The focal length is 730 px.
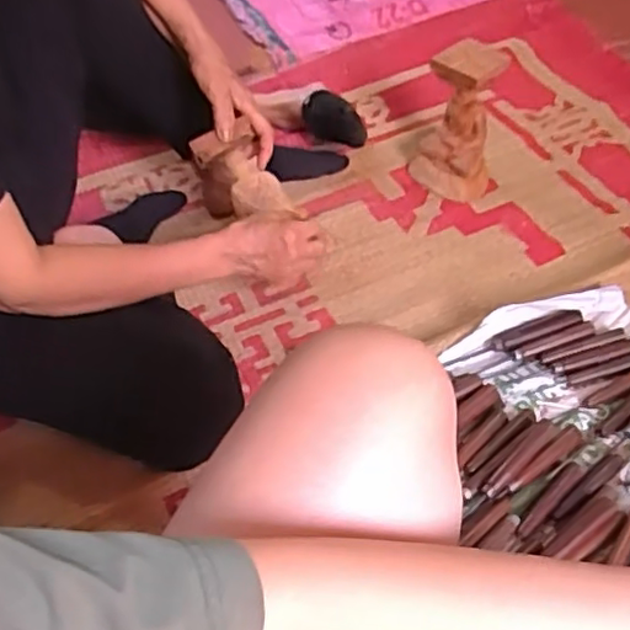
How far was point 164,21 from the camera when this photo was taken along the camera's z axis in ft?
3.069

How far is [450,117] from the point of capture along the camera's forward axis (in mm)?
1098

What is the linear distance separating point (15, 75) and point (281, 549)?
77.7 centimetres

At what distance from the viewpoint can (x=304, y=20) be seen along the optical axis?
150.5 centimetres

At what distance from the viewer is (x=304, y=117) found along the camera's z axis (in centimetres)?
117.5

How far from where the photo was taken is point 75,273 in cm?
80.5

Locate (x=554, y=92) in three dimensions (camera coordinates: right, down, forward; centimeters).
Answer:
(40.1, -35.4, 125.8)

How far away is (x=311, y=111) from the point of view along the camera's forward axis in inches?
45.40

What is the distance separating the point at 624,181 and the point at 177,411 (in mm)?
729

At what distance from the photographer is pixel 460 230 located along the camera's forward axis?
105.7 centimetres

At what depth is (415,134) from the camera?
3.969 feet

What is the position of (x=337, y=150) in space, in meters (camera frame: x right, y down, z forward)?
(0.041, -0.238, 1.175)

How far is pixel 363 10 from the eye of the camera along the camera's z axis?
1494 mm

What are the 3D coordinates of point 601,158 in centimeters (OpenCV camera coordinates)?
(43.9, -22.9, 113.1)
